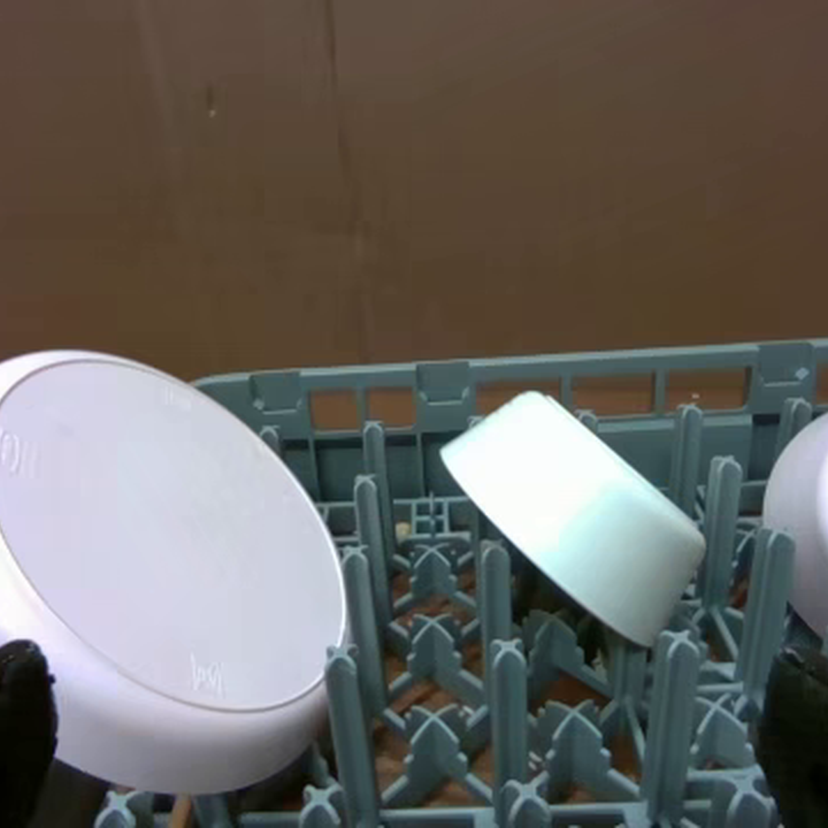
[request] left or right for the white bowl at 106,530
[reply] left
[request] Report the distance the white bowl at 106,530 lies ahead of the fingertips along the gripper's heading. Roughly is fine.
[reply] 5 inches
